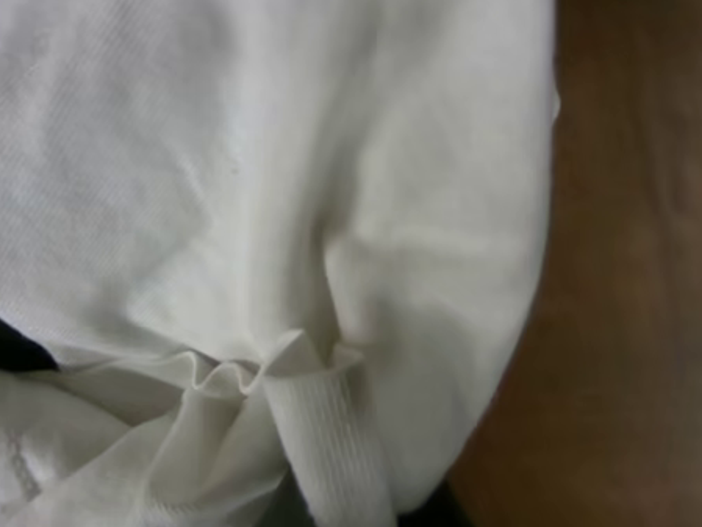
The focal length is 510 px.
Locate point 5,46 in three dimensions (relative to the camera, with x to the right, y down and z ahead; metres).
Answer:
(-0.067, -0.042, 0.099)

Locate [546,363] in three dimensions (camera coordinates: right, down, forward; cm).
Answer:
(3.6, 1.8, 9.1)

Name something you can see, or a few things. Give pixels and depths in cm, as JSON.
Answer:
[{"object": "ribbed hem", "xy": [330, 444], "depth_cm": 7.2}]

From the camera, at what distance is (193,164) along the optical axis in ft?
0.32

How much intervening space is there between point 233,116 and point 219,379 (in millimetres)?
53

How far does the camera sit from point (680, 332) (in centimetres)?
8.4

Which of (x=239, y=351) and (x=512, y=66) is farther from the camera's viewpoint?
(x=239, y=351)

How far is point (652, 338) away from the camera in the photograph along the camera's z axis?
85mm

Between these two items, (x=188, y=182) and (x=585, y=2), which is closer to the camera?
(x=585, y=2)

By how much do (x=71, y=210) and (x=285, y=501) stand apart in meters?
0.07

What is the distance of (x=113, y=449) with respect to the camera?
0.11m

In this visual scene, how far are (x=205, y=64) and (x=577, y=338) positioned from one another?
8.4 cm

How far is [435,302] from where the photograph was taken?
0.291 ft

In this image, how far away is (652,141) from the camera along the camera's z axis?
3.12 inches

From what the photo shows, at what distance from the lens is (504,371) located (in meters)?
0.09

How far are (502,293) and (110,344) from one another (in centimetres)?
8.3

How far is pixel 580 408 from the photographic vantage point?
0.09m
